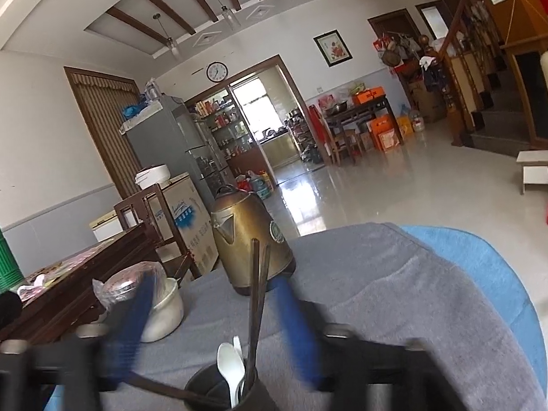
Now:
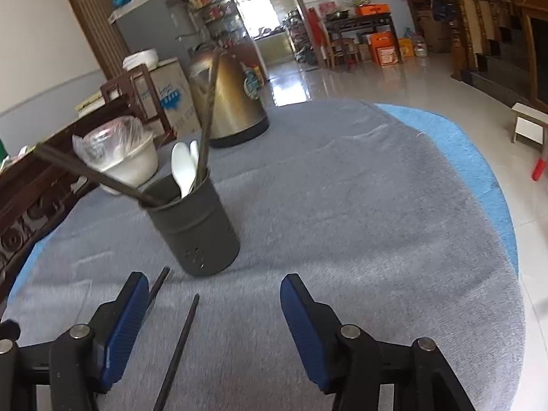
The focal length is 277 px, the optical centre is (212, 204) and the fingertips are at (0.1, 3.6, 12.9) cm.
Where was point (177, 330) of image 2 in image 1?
out of view
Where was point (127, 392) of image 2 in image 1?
out of view
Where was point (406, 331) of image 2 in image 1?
out of view
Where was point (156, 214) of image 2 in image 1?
out of view
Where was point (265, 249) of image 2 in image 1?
out of view
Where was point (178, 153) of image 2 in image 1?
[224, 351]
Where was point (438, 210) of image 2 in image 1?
[476, 355]
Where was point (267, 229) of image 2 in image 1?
[310, 401]
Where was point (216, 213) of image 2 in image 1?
[266, 407]
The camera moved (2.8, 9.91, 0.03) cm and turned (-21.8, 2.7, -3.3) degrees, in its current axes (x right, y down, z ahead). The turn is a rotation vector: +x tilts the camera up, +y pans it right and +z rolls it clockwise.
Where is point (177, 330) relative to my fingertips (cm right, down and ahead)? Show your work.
Same point in image 1: out of view, so can't triangulate
Depth by eye ≈ 24.9 cm
Right of the camera ≈ -3.4 cm
Down from the camera ≈ 12.3 cm
Offset = (right, down, depth) − fingertips = (-3.4, 12.3, 24.9) − (0.1, 3.6, 12.9) = (-3.5, 8.7, 12.0) cm
Between the fingers? no
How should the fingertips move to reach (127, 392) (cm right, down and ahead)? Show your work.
Same point in image 1: out of view, so can't triangulate
Depth by eye ≈ 20.2 cm
Right of the camera ≈ -7.8 cm
Down from the camera ≈ 17.3 cm
Offset = (right, down, depth) − fingertips = (-7.8, 17.3, 20.2) − (0.1, 3.6, 12.9) = (-7.9, 13.7, 7.3) cm
Between the fingers? no
